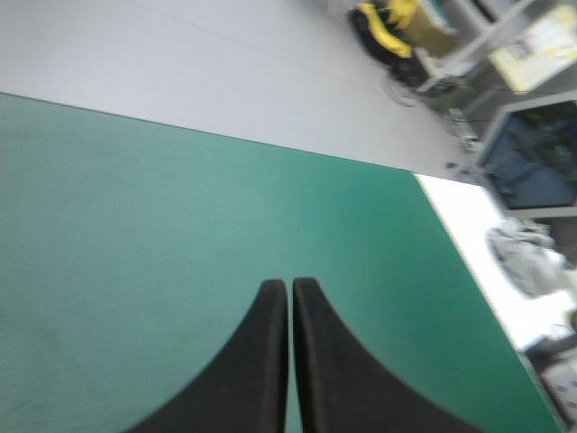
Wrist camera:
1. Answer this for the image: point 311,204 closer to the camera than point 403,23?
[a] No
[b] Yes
b
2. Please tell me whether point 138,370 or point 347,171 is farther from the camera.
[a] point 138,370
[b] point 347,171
b
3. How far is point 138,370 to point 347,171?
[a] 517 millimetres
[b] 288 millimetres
a
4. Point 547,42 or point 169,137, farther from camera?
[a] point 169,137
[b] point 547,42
b
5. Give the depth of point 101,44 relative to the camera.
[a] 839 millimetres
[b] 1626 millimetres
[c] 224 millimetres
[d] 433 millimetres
b
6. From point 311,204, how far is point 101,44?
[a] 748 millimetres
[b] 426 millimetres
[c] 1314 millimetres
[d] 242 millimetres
c
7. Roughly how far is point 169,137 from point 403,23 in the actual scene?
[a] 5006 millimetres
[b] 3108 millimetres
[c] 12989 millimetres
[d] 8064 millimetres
b
